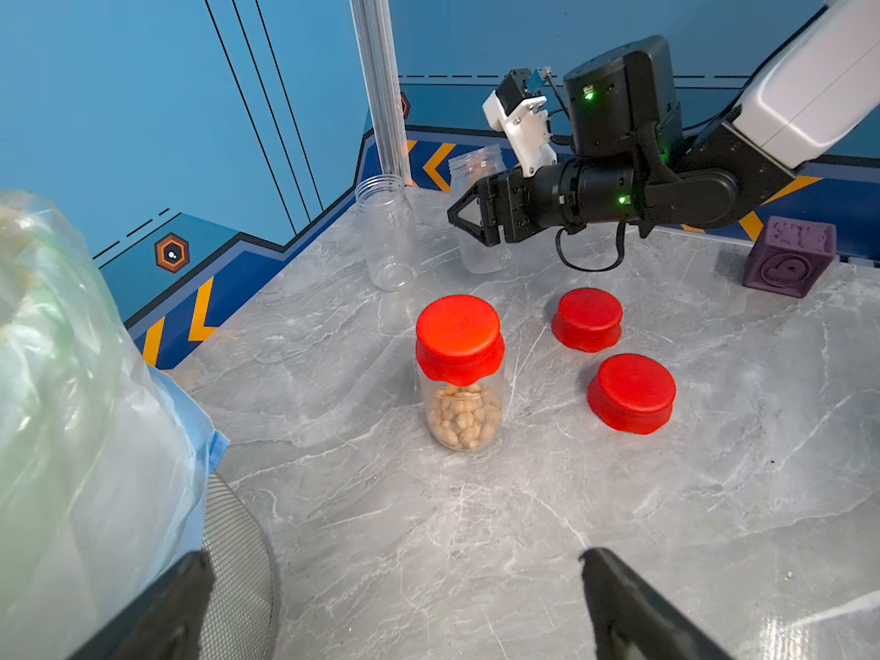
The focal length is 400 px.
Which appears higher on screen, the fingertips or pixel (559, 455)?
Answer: Pixel (559, 455).
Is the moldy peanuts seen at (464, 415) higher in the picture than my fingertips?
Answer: Yes.
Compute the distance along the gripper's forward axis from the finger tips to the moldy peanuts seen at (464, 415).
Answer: ~21.6 centimeters.
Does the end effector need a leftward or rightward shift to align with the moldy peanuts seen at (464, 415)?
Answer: Right.
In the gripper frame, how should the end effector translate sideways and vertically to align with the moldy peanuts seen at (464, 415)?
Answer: Right by 5.5 centimeters, down by 11.5 centimeters.
